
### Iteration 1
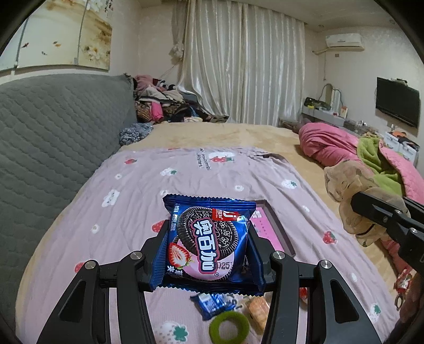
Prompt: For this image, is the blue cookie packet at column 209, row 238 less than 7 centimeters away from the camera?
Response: No


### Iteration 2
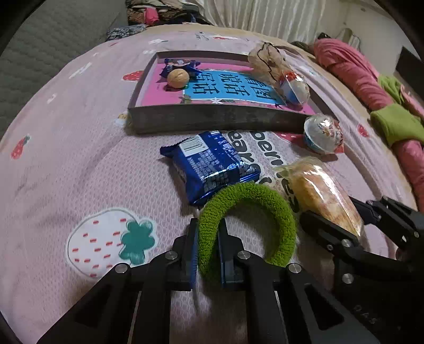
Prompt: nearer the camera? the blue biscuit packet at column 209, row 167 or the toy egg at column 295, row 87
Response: blue biscuit packet

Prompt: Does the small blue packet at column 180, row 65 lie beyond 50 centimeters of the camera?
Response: No

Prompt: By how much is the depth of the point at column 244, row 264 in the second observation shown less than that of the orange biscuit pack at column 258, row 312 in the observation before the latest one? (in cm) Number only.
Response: 15.1

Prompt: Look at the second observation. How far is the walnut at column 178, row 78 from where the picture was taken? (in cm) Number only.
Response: 20.2


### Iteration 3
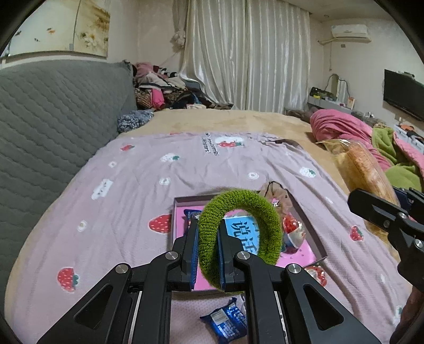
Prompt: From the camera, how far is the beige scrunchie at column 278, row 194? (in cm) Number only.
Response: 36.0

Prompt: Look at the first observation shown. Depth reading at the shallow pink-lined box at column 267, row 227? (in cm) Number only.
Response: 44.6

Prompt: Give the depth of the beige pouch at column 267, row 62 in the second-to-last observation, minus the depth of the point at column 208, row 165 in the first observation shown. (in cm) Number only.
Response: -50.5

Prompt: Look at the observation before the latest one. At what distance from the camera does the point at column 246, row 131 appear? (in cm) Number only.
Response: 19.0

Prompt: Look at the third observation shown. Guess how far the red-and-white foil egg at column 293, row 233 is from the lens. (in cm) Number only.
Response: 28.2

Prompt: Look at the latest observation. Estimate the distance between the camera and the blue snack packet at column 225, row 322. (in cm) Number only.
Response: 17.5

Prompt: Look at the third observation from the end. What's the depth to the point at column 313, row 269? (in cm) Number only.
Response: 6.3

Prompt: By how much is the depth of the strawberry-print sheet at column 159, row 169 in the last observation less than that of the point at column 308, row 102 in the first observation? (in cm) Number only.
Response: 195.4

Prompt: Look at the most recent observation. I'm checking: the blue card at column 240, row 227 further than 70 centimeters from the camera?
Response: No

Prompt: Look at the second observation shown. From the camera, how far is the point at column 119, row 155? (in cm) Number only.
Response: 14.6

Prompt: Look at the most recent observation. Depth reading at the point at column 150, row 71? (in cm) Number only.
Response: 142.8

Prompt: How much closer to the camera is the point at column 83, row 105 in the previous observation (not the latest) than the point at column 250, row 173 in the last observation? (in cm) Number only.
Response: 32.6

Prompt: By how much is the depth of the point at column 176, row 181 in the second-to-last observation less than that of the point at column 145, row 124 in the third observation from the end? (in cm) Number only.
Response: 118.9

